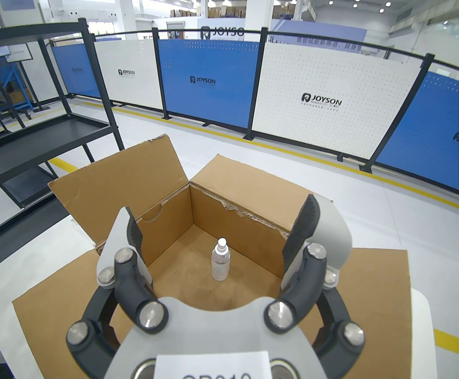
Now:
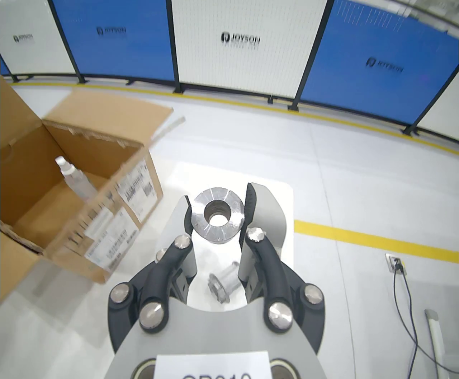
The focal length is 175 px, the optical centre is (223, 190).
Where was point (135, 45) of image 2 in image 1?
[220, 95]
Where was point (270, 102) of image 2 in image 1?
[340, 159]
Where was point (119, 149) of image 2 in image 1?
[277, 240]
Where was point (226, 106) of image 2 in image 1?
[293, 158]
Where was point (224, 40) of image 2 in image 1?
[304, 100]
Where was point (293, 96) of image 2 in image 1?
[367, 158]
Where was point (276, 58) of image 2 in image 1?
[354, 120]
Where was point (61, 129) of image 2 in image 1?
[211, 198]
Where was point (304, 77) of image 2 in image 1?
[383, 142]
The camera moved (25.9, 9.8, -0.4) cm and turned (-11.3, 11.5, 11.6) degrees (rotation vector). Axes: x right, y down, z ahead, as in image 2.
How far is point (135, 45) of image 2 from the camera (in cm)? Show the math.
Same point in image 1: (220, 95)
Lens distortion: too large to triangulate
Depth ~ 187.3 cm
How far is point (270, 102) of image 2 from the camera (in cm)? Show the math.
Same point in image 1: (340, 159)
Lens distortion: too large to triangulate
Depth ~ 215.6 cm
